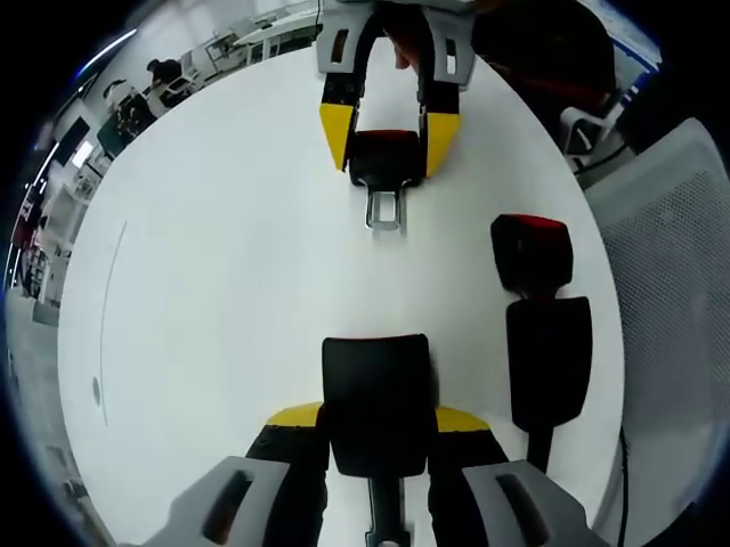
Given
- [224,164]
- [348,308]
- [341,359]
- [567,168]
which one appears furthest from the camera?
[224,164]

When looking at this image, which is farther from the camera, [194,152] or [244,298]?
[194,152]

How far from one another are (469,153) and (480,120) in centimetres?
6.4

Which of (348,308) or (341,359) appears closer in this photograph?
(341,359)

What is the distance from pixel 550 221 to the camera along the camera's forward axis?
0.118m

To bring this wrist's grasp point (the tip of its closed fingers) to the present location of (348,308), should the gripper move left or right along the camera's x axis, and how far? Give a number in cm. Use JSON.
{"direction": "left", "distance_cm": 2.1}

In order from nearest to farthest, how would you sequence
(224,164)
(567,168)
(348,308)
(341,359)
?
(341,359), (348,308), (567,168), (224,164)

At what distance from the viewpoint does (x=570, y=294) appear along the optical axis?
0.137 meters

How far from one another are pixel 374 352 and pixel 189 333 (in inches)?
6.12

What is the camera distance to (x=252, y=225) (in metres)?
0.169

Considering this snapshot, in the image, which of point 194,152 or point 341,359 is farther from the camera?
point 194,152

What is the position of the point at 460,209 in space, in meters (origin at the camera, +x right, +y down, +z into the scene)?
(0.060, -0.058, 0.160)

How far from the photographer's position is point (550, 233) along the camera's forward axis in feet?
0.378

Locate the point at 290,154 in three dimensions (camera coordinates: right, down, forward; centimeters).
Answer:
(-7.9, -12.4, 18.7)

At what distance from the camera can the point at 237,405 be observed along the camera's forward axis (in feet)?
0.440

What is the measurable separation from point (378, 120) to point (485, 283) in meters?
0.179

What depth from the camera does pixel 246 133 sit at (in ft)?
0.679

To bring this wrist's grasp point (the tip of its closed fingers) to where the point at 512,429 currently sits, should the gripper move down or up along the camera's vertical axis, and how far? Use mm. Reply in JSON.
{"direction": "down", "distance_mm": 31}

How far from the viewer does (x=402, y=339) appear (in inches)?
4.22

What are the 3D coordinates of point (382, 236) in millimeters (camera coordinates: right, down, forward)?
(4, -35, 157)

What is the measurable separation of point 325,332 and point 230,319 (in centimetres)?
7.4

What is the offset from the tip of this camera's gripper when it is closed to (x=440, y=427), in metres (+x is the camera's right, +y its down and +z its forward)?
(0.021, -0.005, -0.034)

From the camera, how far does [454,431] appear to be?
7.7cm

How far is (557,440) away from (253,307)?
0.237m

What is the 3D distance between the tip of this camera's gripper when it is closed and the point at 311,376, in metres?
0.048

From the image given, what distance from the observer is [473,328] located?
0.138 meters

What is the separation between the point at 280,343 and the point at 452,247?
128mm
